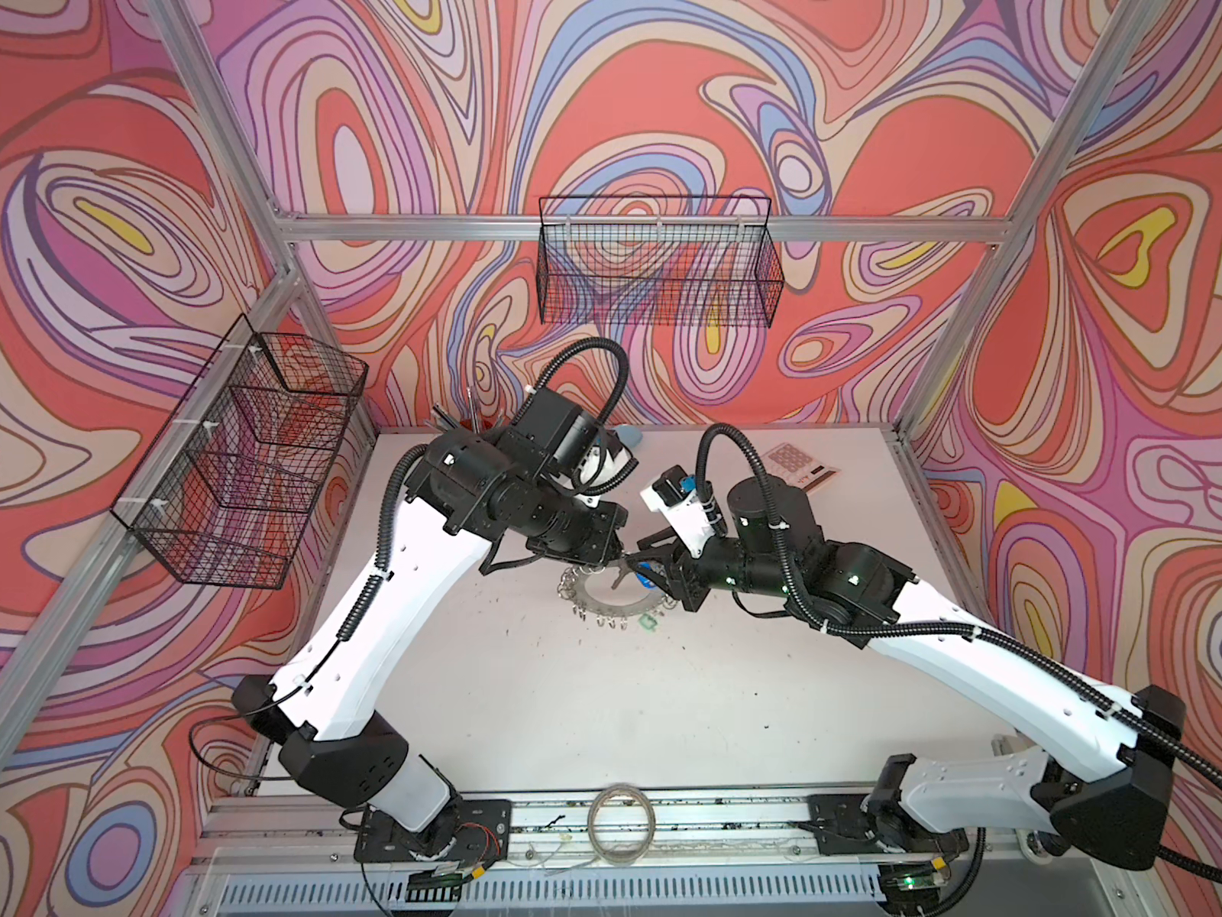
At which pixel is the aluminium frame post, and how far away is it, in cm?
(327, 335), 105.8 cm
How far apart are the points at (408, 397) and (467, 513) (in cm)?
90.1
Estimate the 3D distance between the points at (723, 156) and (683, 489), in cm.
61.1
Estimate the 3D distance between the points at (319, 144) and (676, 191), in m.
0.550
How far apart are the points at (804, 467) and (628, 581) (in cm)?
61.7
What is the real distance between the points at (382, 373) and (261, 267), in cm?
29.6
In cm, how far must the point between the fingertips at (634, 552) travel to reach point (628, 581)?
3.7
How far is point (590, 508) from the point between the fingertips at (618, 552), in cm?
10.2
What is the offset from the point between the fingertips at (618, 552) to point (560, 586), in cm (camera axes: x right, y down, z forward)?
-7.3, 5.0, 5.4
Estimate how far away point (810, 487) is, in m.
1.097
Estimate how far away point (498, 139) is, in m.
0.851
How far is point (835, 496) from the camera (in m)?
1.113
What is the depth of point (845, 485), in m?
1.135
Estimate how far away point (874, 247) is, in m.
0.992
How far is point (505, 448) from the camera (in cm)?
48.4
